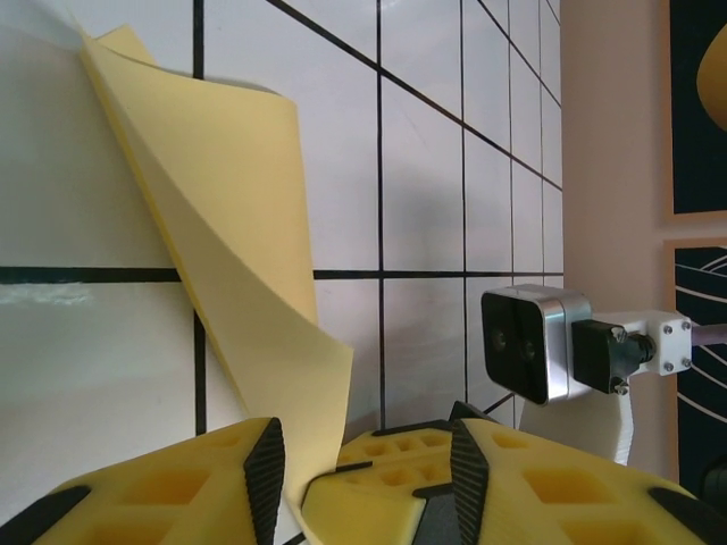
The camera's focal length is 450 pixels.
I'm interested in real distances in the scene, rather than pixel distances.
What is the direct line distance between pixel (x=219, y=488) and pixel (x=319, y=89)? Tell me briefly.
The Euclidean distance from pixel (x=219, y=488) to pixel (x=319, y=89) measures 16 cm.

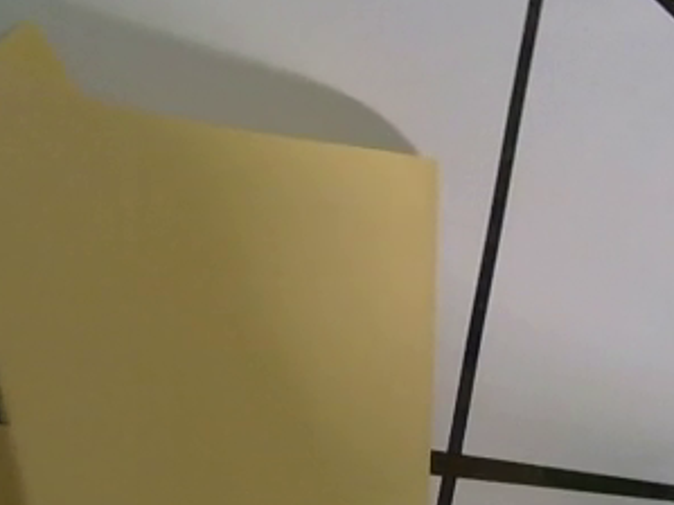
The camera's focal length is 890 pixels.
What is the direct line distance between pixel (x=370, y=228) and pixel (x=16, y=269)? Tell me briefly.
The Euclidean distance from pixel (x=370, y=228) to pixel (x=16, y=269) measures 5 cm.

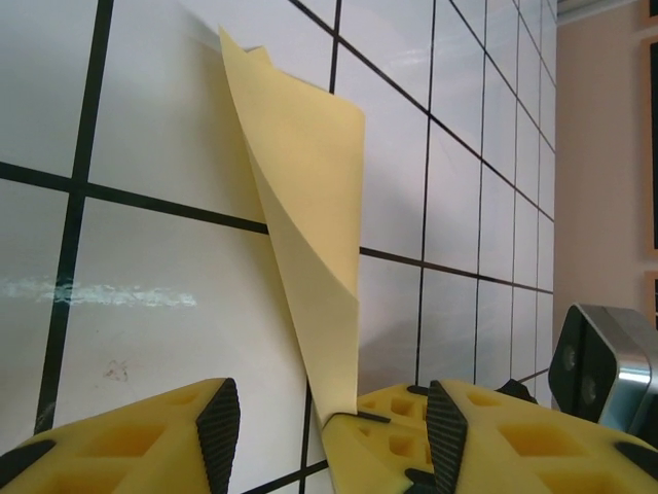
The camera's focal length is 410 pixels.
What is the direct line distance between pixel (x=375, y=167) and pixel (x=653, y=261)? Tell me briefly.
The Euclidean distance from pixel (x=375, y=167) to pixel (x=653, y=261) measures 53 cm.

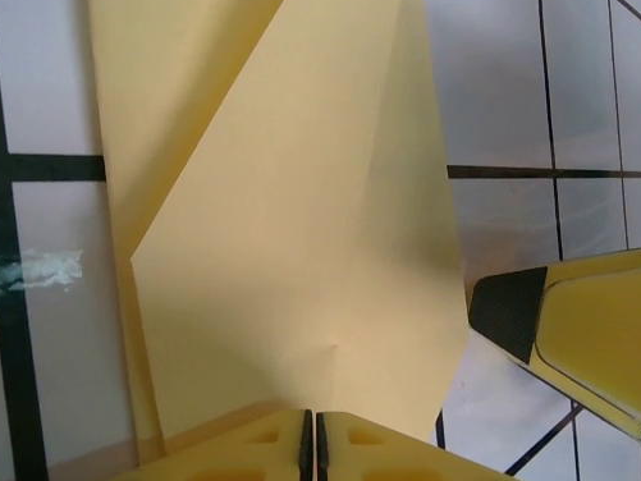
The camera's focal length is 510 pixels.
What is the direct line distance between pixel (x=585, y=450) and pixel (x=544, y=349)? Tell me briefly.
The Euclidean distance from pixel (x=585, y=450) to pixel (x=544, y=349) measures 16 cm.

